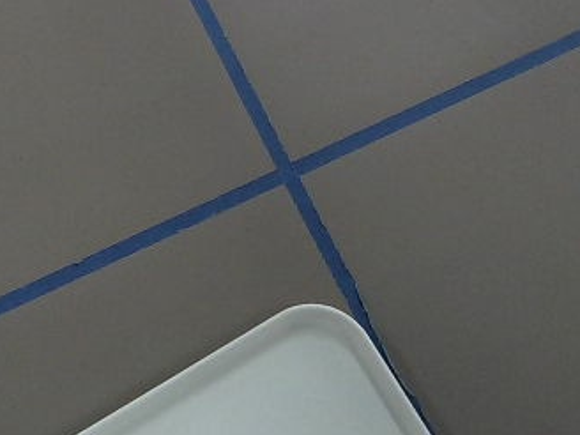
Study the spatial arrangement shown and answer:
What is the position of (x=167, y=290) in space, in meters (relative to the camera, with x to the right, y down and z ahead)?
(-0.070, 0.042, 0.469)

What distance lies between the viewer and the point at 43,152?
1.612ft

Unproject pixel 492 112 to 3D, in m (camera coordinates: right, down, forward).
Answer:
(0.122, -0.064, 0.502)

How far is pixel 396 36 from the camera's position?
516 millimetres

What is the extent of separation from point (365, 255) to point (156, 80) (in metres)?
0.168

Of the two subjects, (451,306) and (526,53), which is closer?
(451,306)

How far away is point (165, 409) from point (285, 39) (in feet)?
0.769

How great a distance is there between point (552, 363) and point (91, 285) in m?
0.259

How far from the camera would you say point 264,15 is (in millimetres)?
519

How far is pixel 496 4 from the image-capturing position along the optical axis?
0.523m

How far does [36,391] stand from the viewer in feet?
1.484

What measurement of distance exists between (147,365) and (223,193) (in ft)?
0.351

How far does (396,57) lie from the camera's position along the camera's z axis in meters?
0.512

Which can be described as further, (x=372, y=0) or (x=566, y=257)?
(x=372, y=0)

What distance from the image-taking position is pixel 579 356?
0.463 m

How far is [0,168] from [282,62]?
0.604 feet

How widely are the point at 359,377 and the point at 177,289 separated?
11.2 cm

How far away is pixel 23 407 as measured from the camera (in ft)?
1.476

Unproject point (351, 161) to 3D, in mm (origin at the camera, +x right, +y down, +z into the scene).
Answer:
(36, -33, 492)

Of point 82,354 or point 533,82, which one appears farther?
point 533,82

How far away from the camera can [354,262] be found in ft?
1.560
